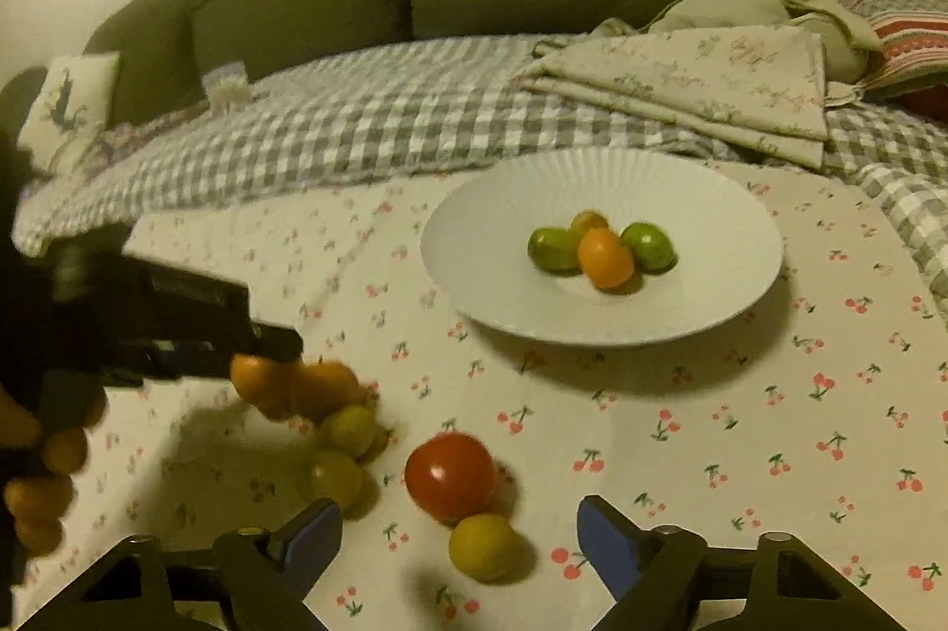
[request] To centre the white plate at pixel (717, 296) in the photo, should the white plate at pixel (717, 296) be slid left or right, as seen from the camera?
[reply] left
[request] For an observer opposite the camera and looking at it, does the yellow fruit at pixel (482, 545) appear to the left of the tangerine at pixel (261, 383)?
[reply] yes
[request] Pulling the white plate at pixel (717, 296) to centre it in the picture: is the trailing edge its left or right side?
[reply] right
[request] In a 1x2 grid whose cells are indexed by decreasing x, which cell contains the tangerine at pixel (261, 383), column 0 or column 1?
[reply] column 1
